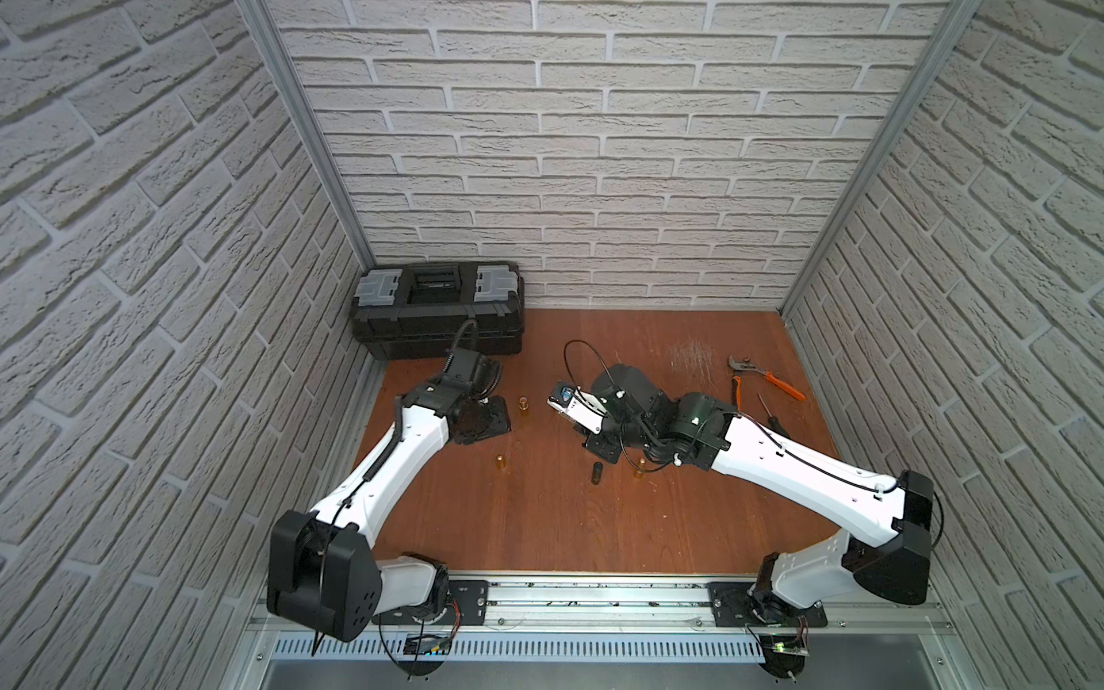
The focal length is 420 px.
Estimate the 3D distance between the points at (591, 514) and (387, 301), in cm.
67.6
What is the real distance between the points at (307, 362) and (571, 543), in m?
0.66
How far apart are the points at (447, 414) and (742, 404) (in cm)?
75.0
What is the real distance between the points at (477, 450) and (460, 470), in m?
0.06
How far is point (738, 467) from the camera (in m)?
0.47
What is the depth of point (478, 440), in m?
0.74
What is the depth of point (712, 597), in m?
0.76
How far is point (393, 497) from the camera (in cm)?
48.1
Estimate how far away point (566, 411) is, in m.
0.62
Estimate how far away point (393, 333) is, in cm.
99.7
